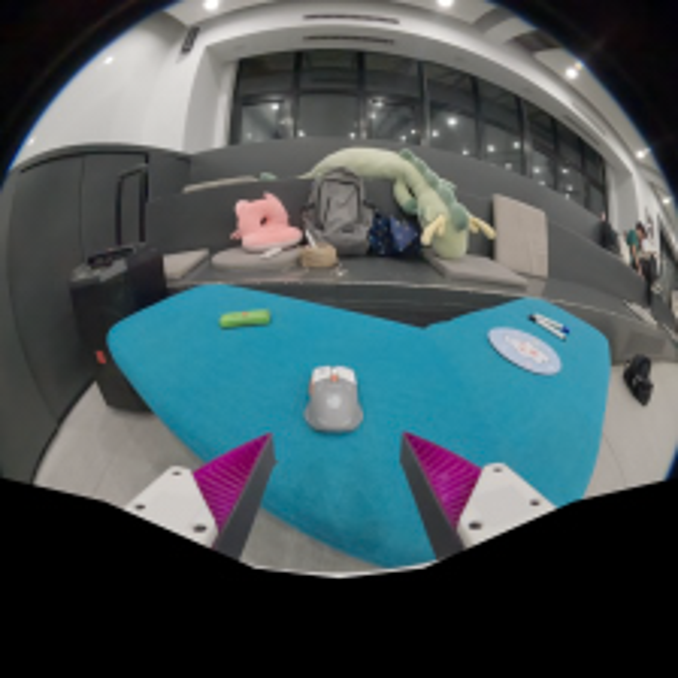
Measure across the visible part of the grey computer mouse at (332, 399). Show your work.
Real size: about 5.9 cm
Opposite edges: (310, 399), (358, 399)
Apparent size = 358 - 310 = 48 px
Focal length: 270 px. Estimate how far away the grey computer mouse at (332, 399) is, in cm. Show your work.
Depth = focal length * real size / apparent size = 270 * 5.9 / 48 = 33.2 cm
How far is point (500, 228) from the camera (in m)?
1.231
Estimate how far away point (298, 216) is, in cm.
128.5
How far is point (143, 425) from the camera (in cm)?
74.3
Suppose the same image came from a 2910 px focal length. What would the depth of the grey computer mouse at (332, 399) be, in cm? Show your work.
Depth = focal length * real size / apparent size = 2910 * 5.9 / 48 = 357.7 cm
